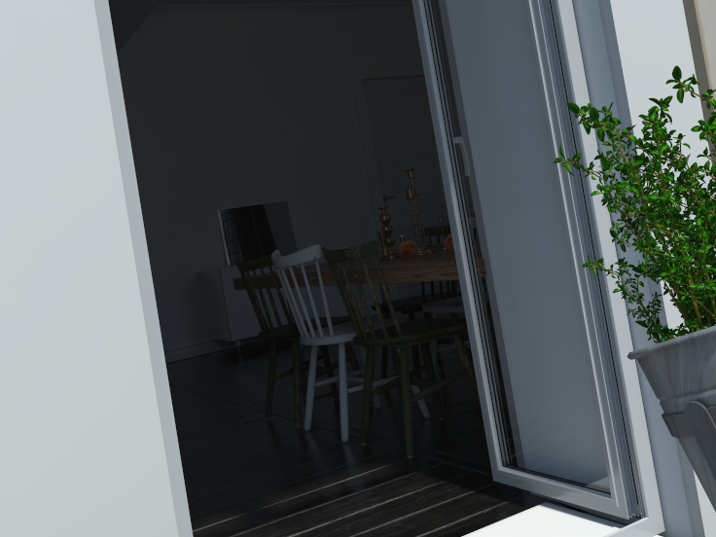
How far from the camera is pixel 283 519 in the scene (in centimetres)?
284

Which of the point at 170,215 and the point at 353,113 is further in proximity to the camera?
the point at 353,113

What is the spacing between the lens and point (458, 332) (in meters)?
3.47

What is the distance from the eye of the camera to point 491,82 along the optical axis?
15.9m

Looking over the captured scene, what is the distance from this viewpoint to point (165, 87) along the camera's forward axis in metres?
7.59

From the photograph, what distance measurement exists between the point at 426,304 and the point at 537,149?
1247 cm

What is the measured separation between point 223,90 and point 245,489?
5273 mm

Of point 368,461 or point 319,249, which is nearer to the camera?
point 368,461

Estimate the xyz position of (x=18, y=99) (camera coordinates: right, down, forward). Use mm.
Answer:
(-539, -269, 1362)

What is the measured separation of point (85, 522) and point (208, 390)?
14.1 feet

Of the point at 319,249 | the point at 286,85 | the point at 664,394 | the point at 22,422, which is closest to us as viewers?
the point at 664,394

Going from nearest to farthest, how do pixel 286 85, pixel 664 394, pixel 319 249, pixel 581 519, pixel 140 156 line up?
pixel 664 394, pixel 581 519, pixel 319 249, pixel 140 156, pixel 286 85

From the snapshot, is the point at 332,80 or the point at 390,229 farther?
the point at 332,80

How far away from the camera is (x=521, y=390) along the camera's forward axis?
14.9 metres

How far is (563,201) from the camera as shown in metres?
2.17

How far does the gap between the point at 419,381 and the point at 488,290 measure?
462 inches

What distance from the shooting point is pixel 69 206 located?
4.58 feet

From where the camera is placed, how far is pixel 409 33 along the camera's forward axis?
883cm

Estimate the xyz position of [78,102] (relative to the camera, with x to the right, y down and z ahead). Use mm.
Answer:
(-459, -273, 1405)

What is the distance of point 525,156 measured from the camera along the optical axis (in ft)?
52.7

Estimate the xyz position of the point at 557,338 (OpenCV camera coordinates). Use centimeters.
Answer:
(364, 126, 1566)

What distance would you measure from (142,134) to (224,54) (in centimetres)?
110

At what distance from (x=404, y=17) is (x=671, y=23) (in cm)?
703
